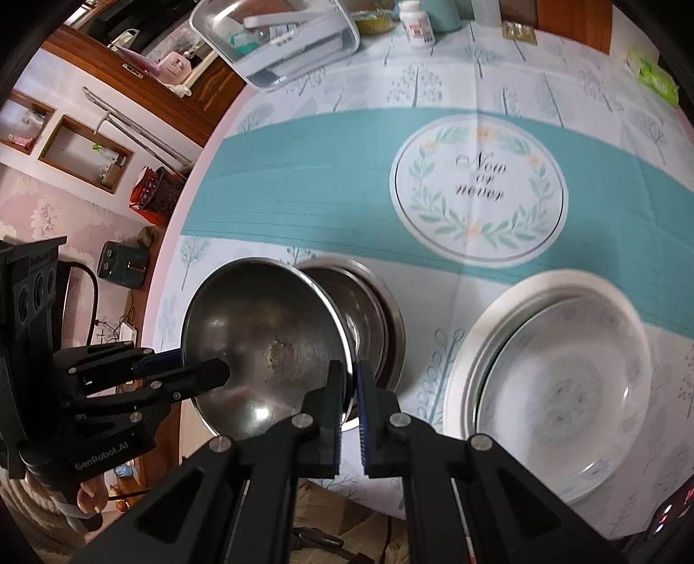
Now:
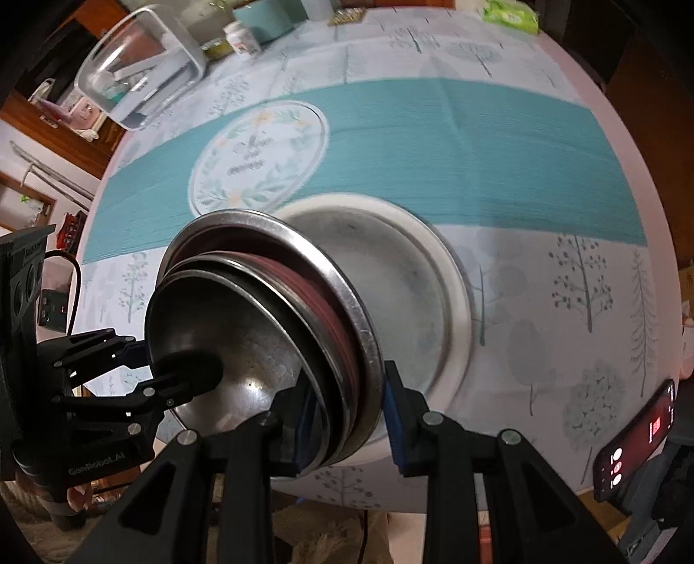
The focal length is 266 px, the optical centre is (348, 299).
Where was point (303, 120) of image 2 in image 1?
[535, 158]
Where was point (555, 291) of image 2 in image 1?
[681, 386]
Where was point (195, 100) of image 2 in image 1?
[357, 74]
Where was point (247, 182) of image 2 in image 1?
[487, 214]
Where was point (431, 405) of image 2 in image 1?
[608, 466]
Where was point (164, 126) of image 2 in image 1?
[313, 95]
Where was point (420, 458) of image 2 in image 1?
on the gripper
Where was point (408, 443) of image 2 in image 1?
on the gripper
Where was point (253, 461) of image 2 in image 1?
on the gripper
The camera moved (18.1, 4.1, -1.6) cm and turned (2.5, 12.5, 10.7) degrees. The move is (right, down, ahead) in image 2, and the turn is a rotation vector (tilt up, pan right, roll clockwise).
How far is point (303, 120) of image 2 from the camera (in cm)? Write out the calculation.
In image 1: (535, 158)
Lens distortion: too large to triangulate
Estimated depth ≈ 26.8 cm
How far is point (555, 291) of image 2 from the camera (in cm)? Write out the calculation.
In image 1: (681, 386)
Lens distortion: too large to triangulate
Estimated depth ≈ 17.8 cm
